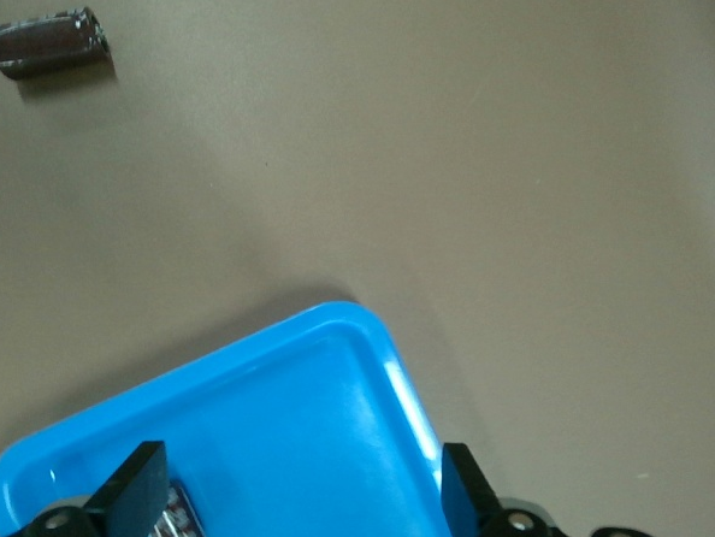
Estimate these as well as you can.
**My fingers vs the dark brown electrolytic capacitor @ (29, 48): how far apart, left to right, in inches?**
It comes to 6.7 in to the left.

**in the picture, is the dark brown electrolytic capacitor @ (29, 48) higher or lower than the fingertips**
The dark brown electrolytic capacitor @ (29, 48) is higher in the picture.

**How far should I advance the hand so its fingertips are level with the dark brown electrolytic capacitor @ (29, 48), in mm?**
128 mm or so.

